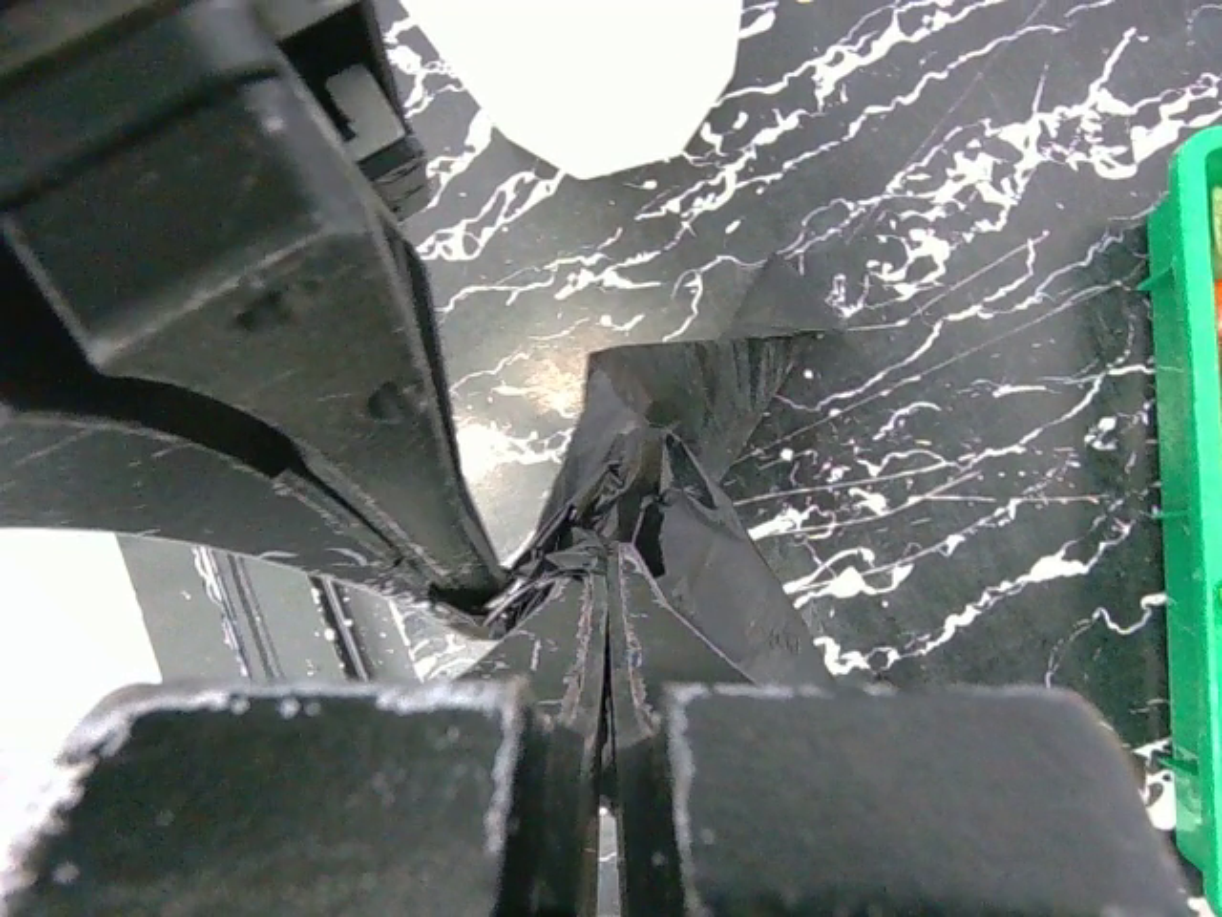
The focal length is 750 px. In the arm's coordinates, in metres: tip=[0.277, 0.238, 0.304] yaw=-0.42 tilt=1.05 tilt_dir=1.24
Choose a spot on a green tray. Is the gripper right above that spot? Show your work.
Green tray: pixel (1180, 272)
Going straight down, the gripper lands at: (694, 583)
Error right in the image ~ 0.242 m
Error up in the image ~ 0.144 m
Image right, in the arm's axes = (cos(yaw), sin(yaw)) = (cos(-0.42), sin(-0.42)) = (0.913, -0.408)
Image up, in the arm's axes = (-sin(yaw), cos(yaw)) = (0.408, 0.913)
Move = error right * image right + error up * image up = 0.242 * (0.913, -0.408) + 0.144 * (0.408, 0.913) = (0.280, 0.033) m
New position = tip + move = (0.277, 0.238) + (0.280, 0.033) = (0.557, 0.271) m
Length of the move = sqrt(0.280**2 + 0.033**2) = 0.282 m
Lined up (within 0.02 m)? 0.282 >= 0.02, so no
